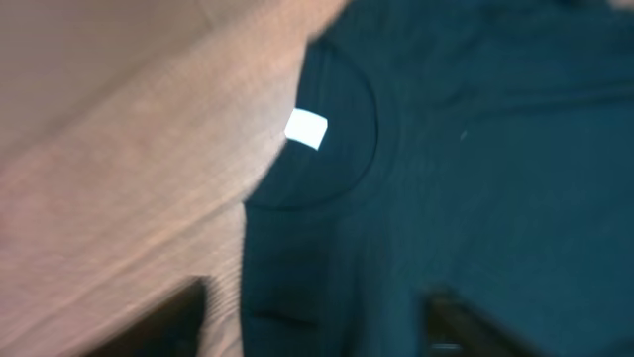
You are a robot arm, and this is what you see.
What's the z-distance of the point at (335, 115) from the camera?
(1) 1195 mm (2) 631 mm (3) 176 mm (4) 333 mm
(4)
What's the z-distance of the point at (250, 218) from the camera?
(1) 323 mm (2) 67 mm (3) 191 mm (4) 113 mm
(1)
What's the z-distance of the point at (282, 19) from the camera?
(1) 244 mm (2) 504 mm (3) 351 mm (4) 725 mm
(3)
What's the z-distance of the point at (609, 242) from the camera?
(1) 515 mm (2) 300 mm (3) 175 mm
(2)
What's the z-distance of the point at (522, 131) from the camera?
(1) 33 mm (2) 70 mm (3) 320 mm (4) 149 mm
(3)
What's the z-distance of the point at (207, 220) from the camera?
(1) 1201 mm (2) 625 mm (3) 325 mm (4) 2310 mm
(3)
